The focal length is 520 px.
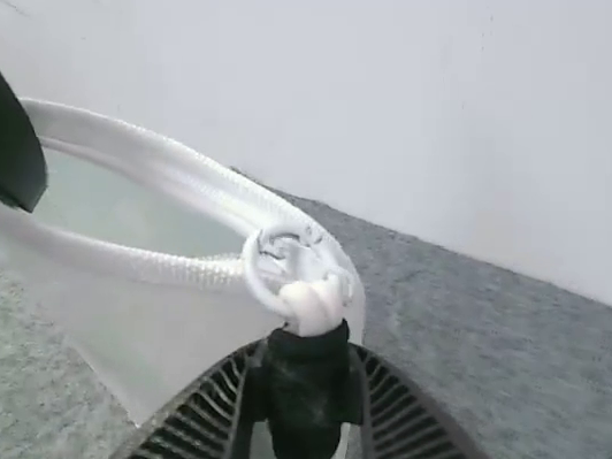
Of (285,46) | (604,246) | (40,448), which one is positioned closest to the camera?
(40,448)

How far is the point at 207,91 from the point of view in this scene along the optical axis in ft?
1.863

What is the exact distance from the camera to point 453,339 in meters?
0.353

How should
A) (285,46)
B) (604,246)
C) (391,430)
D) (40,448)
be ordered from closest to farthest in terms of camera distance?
(391,430) → (40,448) → (604,246) → (285,46)

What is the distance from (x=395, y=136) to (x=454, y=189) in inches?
2.77

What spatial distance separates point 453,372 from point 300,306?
0.813ft

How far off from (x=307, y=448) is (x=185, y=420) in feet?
0.119

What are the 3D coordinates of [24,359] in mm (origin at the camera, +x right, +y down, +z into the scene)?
(-180, 84, 345)

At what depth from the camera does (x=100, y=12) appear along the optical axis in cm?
60.7

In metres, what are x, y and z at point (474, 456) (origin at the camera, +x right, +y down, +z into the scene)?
(0.029, 0.038, 0.085)

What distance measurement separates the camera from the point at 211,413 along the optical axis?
10.1 cm

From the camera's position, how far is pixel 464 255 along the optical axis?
0.430m

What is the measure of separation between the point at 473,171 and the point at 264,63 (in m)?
0.226

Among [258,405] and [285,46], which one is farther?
[285,46]

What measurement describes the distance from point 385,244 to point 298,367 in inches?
13.23

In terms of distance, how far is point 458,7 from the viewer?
38.1 centimetres

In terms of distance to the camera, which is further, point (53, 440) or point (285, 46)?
point (285, 46)

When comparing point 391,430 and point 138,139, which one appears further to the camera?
point 138,139

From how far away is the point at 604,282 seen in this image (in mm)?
387

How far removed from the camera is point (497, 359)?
33.8cm

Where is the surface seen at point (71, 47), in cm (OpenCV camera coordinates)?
(-28.5, -22.2, 66.5)

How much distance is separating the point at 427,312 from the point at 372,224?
0.392 ft

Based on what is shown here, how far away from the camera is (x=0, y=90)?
0.139 meters
